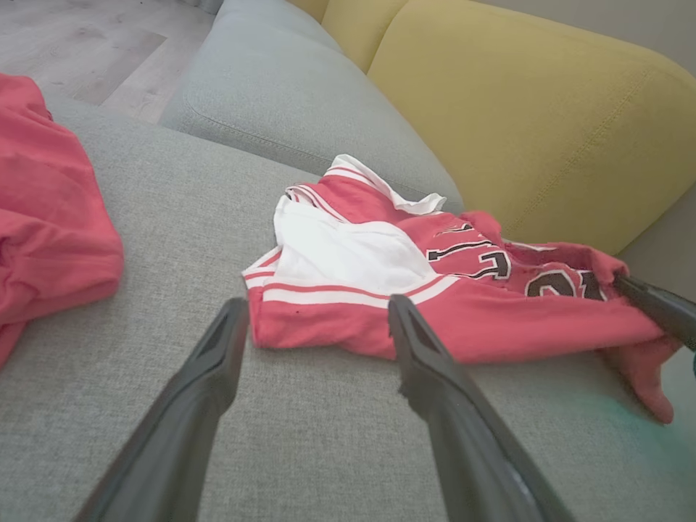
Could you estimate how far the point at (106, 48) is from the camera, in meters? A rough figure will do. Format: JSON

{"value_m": 1.41}

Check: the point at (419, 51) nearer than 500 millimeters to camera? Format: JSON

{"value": false}

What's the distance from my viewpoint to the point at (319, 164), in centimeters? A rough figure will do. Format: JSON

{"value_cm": 56}

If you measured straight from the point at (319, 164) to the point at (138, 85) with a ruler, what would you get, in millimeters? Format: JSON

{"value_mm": 1119}

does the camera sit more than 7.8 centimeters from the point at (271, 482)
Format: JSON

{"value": true}

